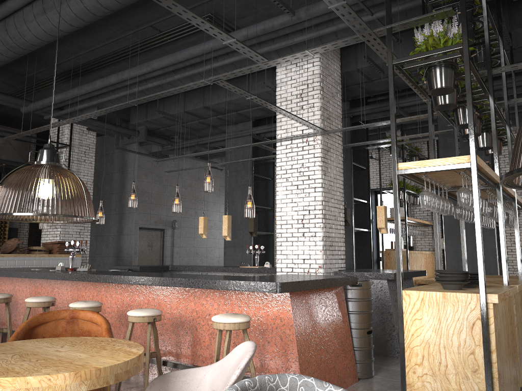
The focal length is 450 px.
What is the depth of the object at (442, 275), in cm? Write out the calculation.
Edges: (435, 276), (469, 276)
Physical size: about 26.6 cm
Size in pixels = 469 - 435 = 34 px
Depth = focal length * physical size / size in pixels = 450 * 26.6 / 34 = 352.1 cm
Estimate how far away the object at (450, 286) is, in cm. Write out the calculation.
Edges: (435, 281), (468, 281)
Physical size: about 25.6 cm
Size in pixels = 468 - 435 = 33 px
Depth = focal length * physical size / size in pixels = 450 * 25.6 / 33 = 349.1 cm
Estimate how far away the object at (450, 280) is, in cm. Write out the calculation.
Edges: (434, 279), (469, 281)
Physical size: about 26.7 cm
Size in pixels = sqrt((469 - 434)^2 + (281 - 279)^2) = 35 px
Depth = focal length * physical size / size in pixels = 450 * 26.7 / 35 = 343.3 cm
